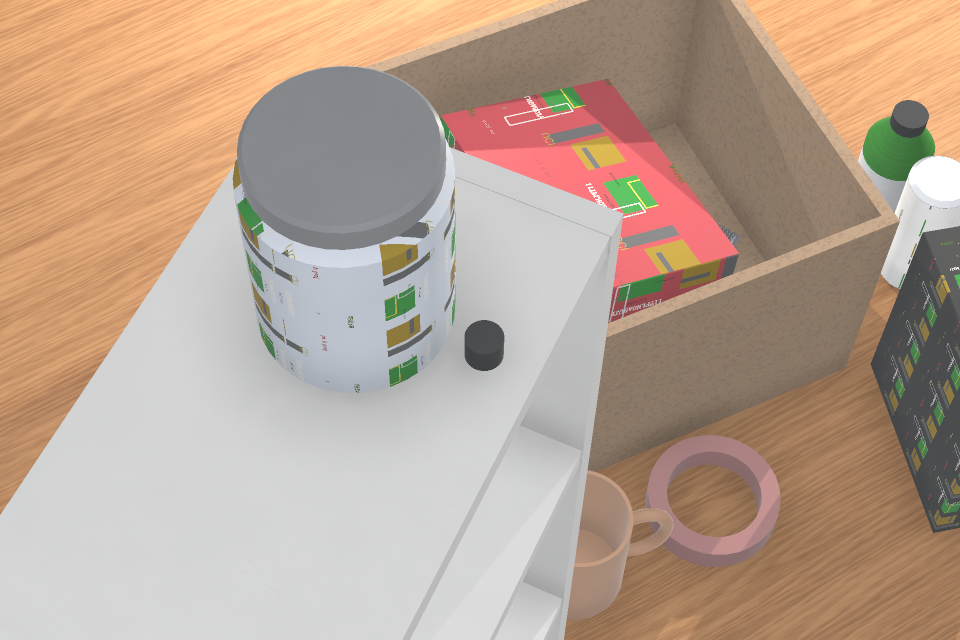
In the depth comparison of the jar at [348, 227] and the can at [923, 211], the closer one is the jar.
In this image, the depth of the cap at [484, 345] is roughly 755mm.
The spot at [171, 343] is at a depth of 771mm.
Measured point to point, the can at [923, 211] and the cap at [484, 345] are 795mm apart.
